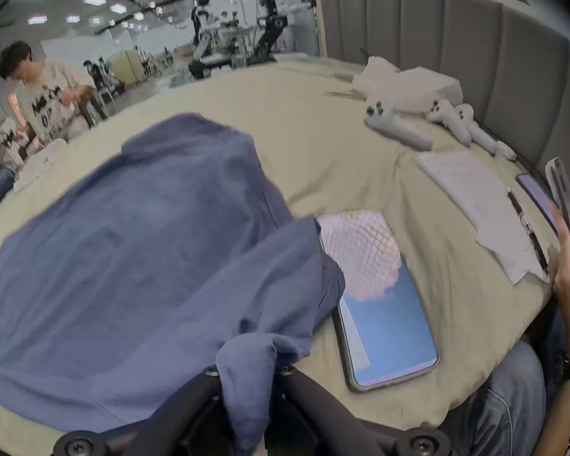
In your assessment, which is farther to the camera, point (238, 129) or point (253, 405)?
point (238, 129)

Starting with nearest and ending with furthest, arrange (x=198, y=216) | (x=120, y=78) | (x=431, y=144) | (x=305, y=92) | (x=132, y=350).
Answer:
(x=132, y=350), (x=198, y=216), (x=431, y=144), (x=305, y=92), (x=120, y=78)

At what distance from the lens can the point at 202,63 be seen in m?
2.94

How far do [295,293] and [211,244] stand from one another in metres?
0.10

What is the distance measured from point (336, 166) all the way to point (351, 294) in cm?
17.0

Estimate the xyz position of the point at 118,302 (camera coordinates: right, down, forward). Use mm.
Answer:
(-162, 70, 173)

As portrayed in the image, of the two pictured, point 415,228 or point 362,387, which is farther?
point 415,228

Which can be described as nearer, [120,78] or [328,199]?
[328,199]

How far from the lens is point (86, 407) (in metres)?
0.09

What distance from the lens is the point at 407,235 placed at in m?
0.20

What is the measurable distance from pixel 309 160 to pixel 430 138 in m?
0.21

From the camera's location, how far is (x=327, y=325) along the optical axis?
15.5 cm

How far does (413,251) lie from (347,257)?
2.63 inches

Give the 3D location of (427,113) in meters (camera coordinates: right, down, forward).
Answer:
(0.307, -0.250, 0.393)

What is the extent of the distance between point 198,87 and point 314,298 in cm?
84.7

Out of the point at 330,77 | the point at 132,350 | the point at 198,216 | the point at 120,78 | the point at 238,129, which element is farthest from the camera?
the point at 120,78

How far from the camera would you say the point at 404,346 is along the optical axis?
134 mm

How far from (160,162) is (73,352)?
0.31 metres

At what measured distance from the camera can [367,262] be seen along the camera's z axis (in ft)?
0.60

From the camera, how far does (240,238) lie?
0.680ft

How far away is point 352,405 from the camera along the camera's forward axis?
0.380 feet

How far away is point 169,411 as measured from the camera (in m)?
0.05

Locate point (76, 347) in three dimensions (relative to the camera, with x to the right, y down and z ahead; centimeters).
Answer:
(-20.6, 11.3, 13.7)
